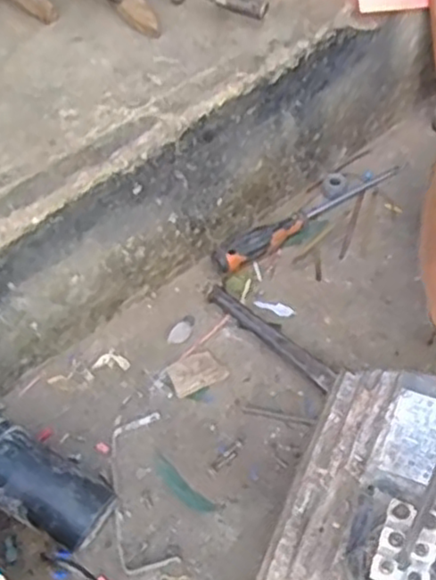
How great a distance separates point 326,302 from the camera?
679mm

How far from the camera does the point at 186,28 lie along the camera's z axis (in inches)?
26.24

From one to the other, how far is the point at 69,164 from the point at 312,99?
0.261m

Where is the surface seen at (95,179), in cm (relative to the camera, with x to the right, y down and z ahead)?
(-9.7, -8.8, 56.5)

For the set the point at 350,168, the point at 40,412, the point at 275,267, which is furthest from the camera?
the point at 350,168

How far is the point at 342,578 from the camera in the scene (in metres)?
0.366

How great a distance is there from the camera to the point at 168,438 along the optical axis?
607 millimetres

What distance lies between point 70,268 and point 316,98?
0.976ft

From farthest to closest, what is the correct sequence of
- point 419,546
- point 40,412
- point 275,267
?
point 275,267 > point 40,412 > point 419,546

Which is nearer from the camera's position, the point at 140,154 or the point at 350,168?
the point at 140,154

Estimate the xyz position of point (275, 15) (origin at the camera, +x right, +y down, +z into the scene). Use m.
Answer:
(0.057, -0.263, 0.668)

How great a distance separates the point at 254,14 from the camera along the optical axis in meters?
0.640

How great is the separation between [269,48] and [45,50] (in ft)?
0.684

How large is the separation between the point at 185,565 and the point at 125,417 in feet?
0.472

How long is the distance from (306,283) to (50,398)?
0.890 ft

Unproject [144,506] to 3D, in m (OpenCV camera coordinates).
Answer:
(-0.061, 0.181, 0.572)

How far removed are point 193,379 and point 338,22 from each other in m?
0.368

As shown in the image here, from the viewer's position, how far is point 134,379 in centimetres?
64.8

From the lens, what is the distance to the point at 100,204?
1.906ft

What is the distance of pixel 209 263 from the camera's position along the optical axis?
0.712 meters

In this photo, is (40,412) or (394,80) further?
(394,80)

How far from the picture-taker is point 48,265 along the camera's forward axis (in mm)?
582

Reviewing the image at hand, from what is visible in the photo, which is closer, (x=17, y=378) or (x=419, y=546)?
(x=419, y=546)
